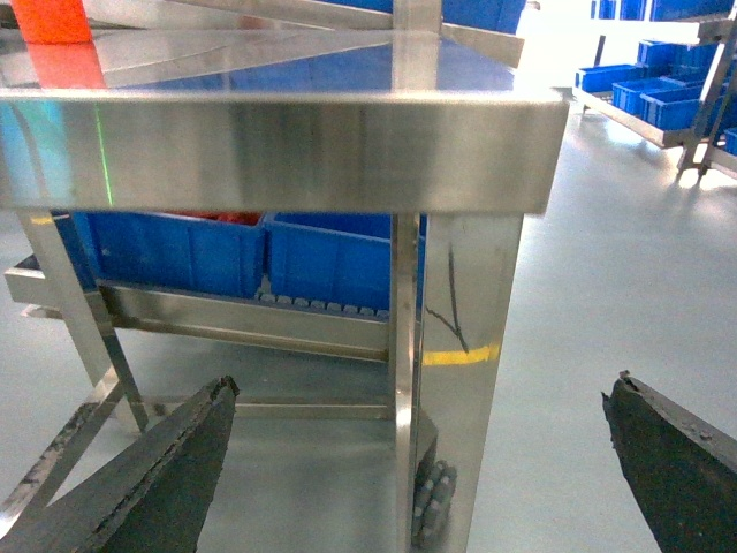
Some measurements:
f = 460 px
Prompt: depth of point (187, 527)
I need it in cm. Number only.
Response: 8.5

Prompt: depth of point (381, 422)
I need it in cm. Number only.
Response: 107.8

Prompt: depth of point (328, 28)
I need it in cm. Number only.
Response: 72.1

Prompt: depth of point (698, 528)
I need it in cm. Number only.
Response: 7.5

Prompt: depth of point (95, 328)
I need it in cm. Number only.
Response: 83.3

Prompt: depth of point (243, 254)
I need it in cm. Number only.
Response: 92.9

